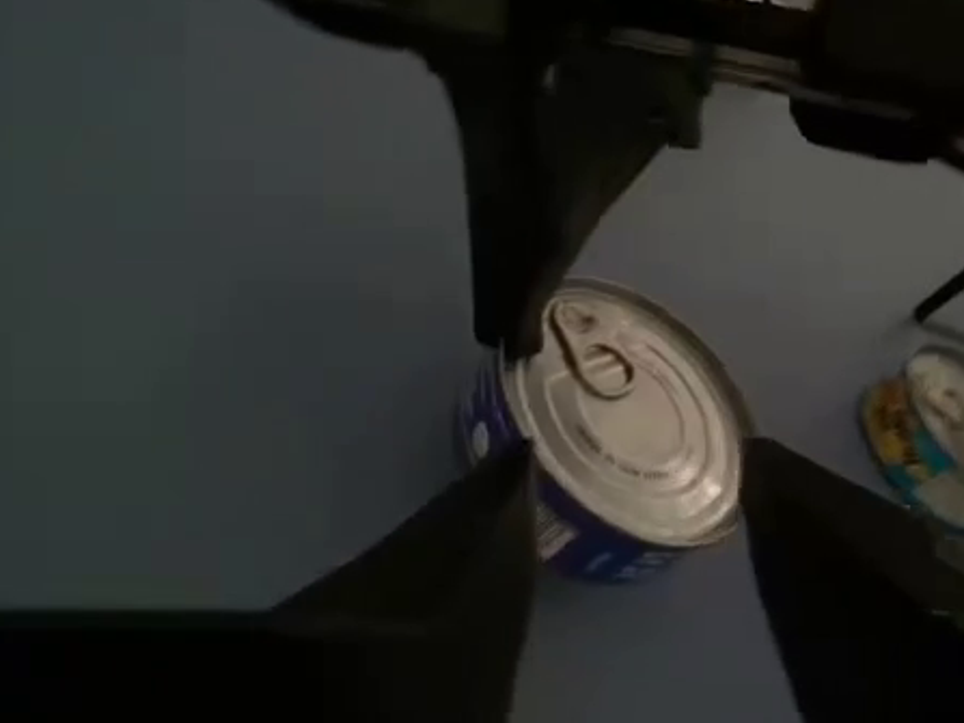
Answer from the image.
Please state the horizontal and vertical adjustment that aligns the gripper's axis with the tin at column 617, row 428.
0.2 cm right and 3.1 cm down
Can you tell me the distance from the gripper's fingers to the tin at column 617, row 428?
~7.8 cm
